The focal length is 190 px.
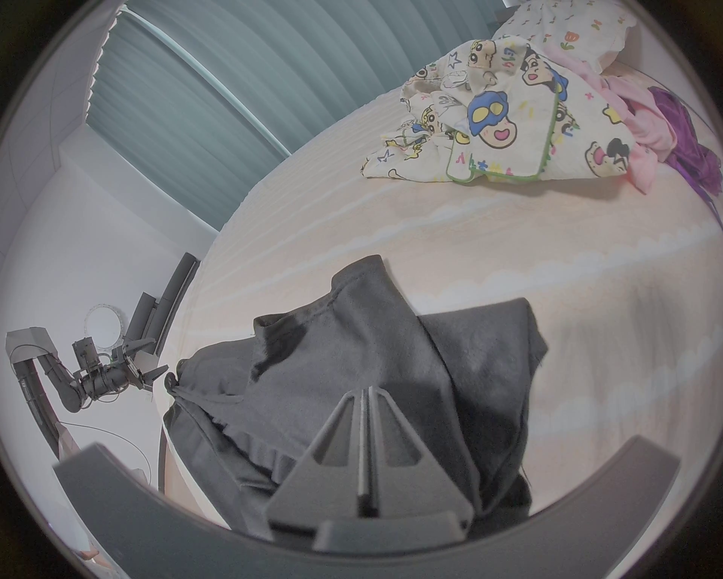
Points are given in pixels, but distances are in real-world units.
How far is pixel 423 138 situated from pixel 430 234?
0.157 meters

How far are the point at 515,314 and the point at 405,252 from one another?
0.093m

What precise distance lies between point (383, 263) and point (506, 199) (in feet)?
0.371

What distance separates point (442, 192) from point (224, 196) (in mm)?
2262

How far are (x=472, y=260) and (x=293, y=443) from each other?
0.173 m

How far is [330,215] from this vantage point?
0.843 feet

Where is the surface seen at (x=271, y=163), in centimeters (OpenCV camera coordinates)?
(-74.4, -104.5, 135.2)

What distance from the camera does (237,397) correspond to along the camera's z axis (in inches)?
6.37

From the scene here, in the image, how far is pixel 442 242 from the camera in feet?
0.454

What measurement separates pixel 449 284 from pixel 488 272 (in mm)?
26

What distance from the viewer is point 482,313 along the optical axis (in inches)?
3.53

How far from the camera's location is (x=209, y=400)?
184 mm

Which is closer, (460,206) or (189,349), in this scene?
(460,206)

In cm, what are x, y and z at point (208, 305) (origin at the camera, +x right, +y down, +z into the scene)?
(-38.7, 4.0, 41.7)

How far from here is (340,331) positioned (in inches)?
5.27

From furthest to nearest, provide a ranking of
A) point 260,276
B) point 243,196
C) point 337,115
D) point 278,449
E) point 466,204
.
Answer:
point 243,196 → point 337,115 → point 260,276 → point 466,204 → point 278,449

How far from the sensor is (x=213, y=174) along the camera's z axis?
1.395 metres

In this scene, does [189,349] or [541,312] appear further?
[189,349]

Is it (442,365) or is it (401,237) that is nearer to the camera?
(442,365)

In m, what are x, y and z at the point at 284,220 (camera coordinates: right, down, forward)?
(-0.152, -0.138, 0.362)

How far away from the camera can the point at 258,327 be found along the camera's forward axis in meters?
0.155

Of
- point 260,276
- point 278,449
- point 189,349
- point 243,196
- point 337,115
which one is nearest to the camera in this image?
point 278,449

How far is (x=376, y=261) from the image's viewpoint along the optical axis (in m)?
0.145
